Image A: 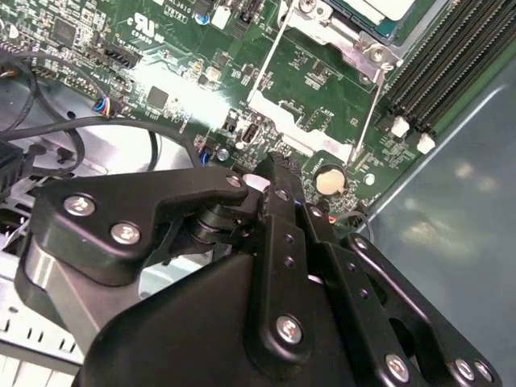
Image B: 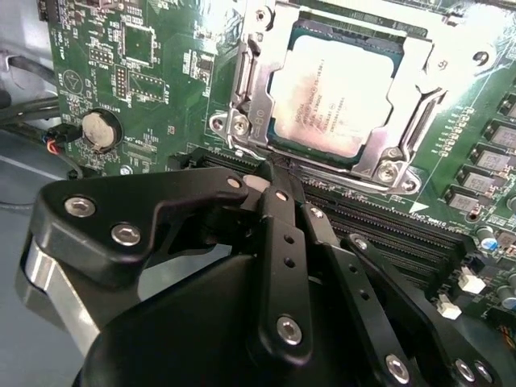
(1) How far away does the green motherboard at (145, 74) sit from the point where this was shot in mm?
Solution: That's 155 mm.
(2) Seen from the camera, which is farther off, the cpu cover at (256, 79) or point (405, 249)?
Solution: The farther one is point (405, 249).
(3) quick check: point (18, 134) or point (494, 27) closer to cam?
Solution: That's point (494, 27).
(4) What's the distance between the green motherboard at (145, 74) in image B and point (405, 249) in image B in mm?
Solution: Just about 155 mm.
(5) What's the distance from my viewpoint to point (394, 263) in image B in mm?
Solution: Its depth is about 165 mm.
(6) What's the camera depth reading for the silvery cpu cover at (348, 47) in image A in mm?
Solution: Around 170 mm.
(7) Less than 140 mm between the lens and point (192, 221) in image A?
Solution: yes
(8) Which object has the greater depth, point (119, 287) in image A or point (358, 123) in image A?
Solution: Point (358, 123) in image A sits farther back.
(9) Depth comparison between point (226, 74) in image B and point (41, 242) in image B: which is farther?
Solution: I'd go with point (226, 74) in image B.
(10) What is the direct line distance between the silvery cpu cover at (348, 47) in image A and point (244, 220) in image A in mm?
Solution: Somewhere around 118 mm.
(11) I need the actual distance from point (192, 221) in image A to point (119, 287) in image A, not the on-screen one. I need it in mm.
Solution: My estimate is 42 mm.
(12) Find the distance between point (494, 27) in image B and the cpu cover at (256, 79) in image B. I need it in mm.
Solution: It comes to 86 mm.
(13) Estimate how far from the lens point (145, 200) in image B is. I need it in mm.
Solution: Around 82 mm.
